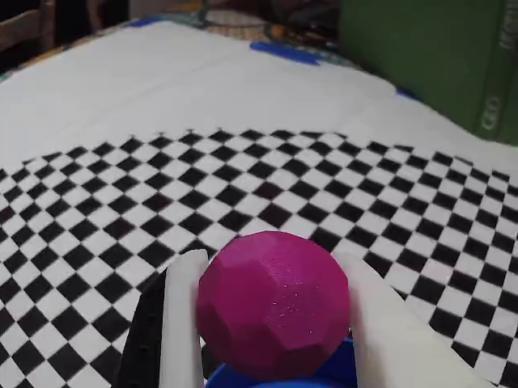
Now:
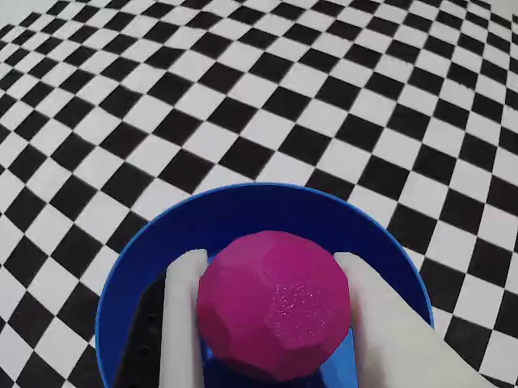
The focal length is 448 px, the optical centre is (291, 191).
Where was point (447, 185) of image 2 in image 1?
[454, 338]
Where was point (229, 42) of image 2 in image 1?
[289, 214]
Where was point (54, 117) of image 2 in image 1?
[138, 254]
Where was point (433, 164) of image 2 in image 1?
[444, 323]
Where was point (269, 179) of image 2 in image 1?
hidden
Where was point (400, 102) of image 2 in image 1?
[423, 274]
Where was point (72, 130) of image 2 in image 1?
[155, 269]
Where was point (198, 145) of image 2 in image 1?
hidden
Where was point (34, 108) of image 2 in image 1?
[117, 241]
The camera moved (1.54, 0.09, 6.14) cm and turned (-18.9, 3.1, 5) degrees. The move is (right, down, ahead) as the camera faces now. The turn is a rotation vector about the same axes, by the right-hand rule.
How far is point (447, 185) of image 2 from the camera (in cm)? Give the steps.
In image 1: (454, 338)
Lens distortion: too large to triangulate
Depth by eye ≈ 20.2 cm
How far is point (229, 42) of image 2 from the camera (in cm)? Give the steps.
In image 1: (289, 214)
Lens distortion: too large to triangulate
Depth by eye ≈ 25.2 cm
